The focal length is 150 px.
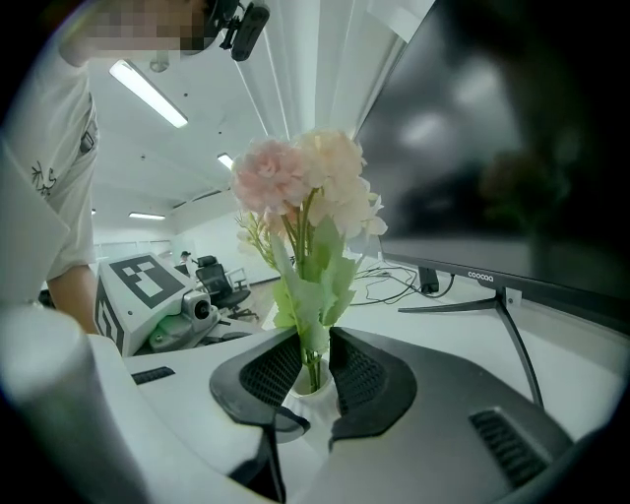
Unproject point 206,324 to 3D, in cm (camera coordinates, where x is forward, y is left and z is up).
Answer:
(11.3, 10.3, -6.8)

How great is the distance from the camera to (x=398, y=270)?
57.8 centimetres

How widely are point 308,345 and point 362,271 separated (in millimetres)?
664

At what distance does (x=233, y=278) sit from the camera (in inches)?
138.82

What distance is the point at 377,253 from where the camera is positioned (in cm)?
82.0

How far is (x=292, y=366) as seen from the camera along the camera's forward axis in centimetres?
8.4

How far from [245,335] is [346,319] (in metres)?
0.289

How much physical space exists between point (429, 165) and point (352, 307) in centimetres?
38.3

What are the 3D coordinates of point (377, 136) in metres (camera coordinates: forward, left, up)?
(0.265, -0.134, 0.253)

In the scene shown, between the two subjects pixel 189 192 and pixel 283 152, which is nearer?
pixel 283 152

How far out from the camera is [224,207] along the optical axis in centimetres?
393.3

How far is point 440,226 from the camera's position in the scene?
0.686 ft

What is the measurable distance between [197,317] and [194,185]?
493.8 centimetres

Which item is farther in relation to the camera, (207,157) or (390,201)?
(207,157)

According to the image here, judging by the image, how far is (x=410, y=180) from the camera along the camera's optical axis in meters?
0.237

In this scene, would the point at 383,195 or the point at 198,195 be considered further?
the point at 198,195

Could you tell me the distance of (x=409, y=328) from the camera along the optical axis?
0.824 feet
